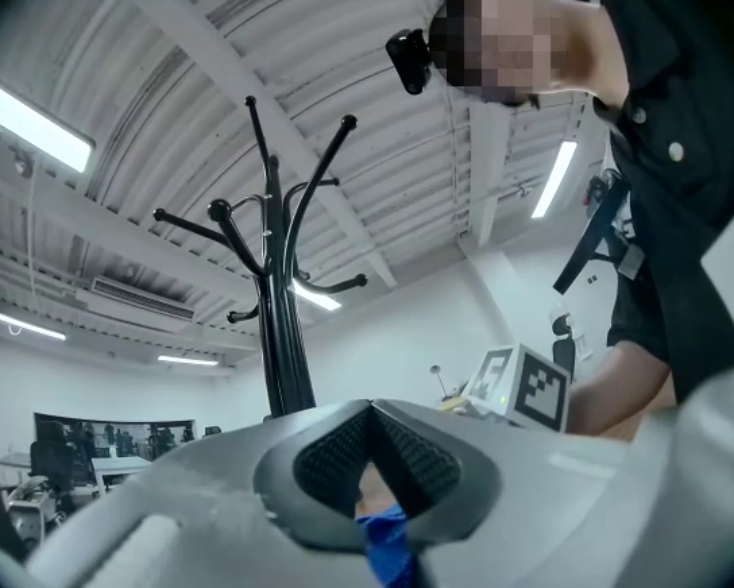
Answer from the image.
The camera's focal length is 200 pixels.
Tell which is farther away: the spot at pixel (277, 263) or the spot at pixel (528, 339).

The more distant is the spot at pixel (528, 339).

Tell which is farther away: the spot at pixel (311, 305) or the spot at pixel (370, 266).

The more distant is the spot at pixel (311, 305).

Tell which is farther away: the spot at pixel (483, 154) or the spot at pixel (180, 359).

The more distant is the spot at pixel (180, 359).

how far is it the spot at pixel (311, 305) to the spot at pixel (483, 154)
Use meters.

~3.55 meters

